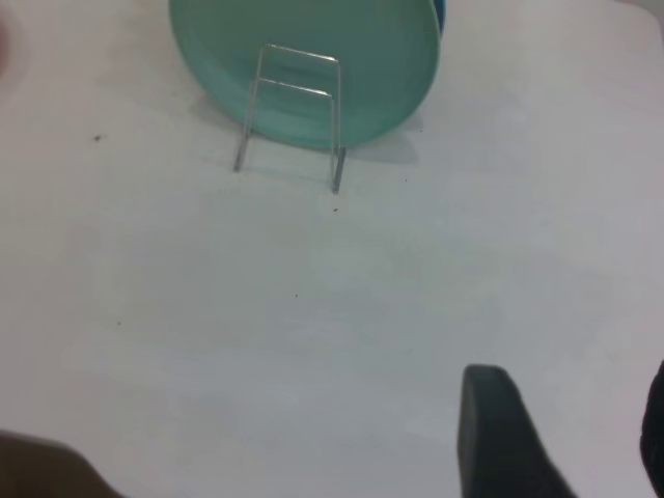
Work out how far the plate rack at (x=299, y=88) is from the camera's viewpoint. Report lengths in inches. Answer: roughly 20.5 in
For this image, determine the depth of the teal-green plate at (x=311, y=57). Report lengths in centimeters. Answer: roughly 50.2 cm
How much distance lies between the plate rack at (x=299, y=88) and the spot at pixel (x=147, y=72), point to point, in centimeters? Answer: roughly 15.5 cm
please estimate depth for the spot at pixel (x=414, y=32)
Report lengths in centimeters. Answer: roughly 46.5 cm
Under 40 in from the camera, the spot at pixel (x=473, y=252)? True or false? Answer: true
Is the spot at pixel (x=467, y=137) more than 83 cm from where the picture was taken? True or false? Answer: false
